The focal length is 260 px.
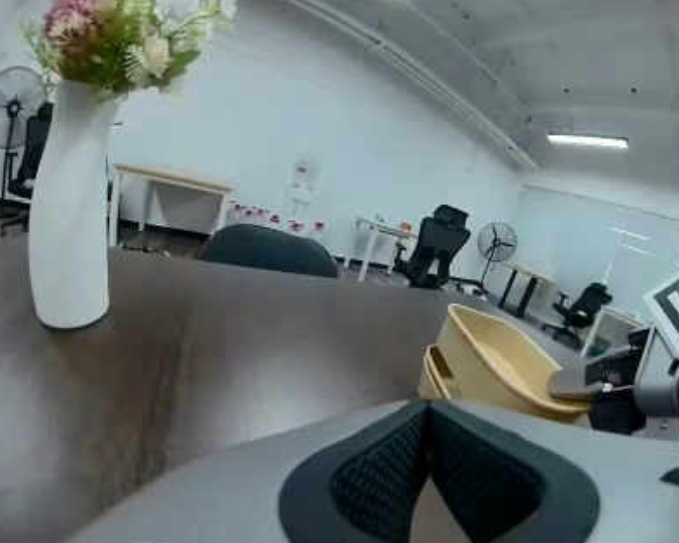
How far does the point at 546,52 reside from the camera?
6.693 feet

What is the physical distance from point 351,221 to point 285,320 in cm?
309.4

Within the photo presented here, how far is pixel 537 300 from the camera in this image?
3.513 meters

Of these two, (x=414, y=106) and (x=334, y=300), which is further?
(x=414, y=106)

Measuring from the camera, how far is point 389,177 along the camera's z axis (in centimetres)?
337.5

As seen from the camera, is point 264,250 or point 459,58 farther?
point 459,58

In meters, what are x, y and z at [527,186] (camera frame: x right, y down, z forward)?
(3.468, -1.690, 4.004)

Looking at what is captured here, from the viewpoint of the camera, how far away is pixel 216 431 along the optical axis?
0.192 metres

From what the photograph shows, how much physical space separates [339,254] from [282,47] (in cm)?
252.2

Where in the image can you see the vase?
(70, 229)

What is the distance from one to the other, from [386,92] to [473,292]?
2961 millimetres

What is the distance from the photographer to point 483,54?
8.904 ft

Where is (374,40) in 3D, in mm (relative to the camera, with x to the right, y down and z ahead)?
(205, -2503, 2328)

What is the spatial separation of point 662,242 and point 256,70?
5646mm

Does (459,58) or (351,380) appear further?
(459,58)

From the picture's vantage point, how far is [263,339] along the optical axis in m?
0.328

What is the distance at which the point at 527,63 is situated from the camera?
2419 millimetres

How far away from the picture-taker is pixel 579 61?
181.3cm
